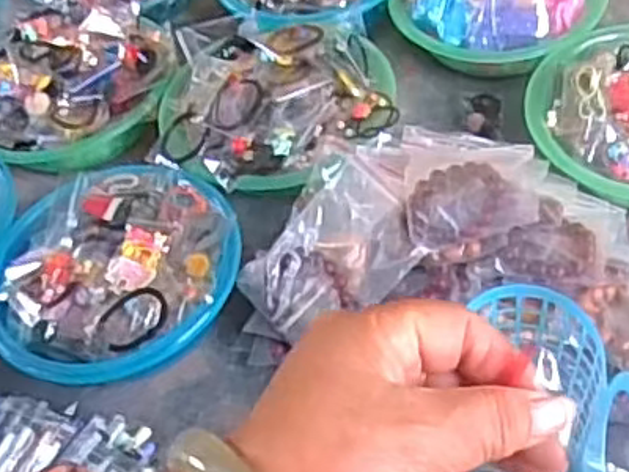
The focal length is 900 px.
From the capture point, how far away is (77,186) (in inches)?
34.15

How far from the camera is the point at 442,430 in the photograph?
252 millimetres

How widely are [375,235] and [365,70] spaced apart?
253 mm

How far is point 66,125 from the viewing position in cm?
95.2

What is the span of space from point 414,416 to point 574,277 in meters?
0.48

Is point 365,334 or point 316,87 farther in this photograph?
point 316,87

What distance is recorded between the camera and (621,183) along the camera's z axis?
821mm

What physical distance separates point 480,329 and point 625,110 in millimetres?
624

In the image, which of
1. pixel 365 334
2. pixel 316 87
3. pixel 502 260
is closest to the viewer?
pixel 365 334

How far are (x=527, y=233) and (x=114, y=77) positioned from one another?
0.48m

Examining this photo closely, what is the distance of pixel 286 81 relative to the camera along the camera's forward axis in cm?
91.4

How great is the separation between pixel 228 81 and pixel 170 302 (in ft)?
0.84

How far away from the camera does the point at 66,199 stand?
33.76 inches

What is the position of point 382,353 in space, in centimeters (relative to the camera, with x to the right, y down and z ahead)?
(2.1, 3.5, 27.0)

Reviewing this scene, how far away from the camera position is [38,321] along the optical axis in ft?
2.57

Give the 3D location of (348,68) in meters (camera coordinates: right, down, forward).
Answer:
(0.035, -0.171, 0.917)

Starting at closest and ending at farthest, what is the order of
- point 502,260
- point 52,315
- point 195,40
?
1. point 502,260
2. point 52,315
3. point 195,40

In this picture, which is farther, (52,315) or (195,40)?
(195,40)

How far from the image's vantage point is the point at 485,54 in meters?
0.94

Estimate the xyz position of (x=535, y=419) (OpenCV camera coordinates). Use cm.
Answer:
(6.7, 5.6, 27.1)

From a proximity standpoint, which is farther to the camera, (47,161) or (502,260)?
(47,161)

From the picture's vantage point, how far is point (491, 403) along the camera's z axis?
0.863 ft

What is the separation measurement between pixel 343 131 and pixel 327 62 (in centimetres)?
8.5
